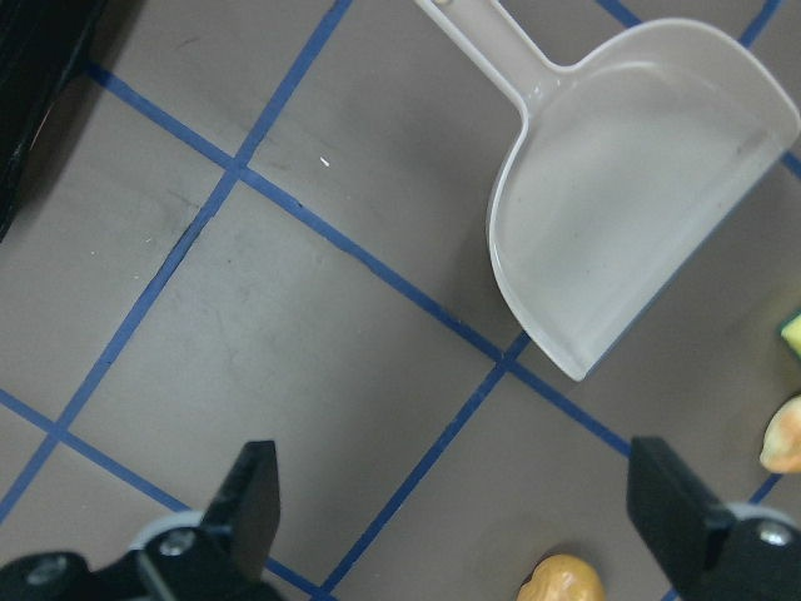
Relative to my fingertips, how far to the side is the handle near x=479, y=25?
Roughly 2.9 cm to the right for the handle near x=479, y=25.
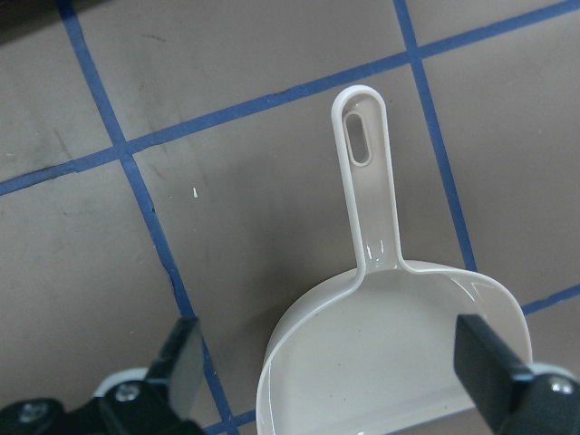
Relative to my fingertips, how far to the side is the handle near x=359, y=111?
Roughly 2.5 cm to the right for the handle near x=359, y=111.
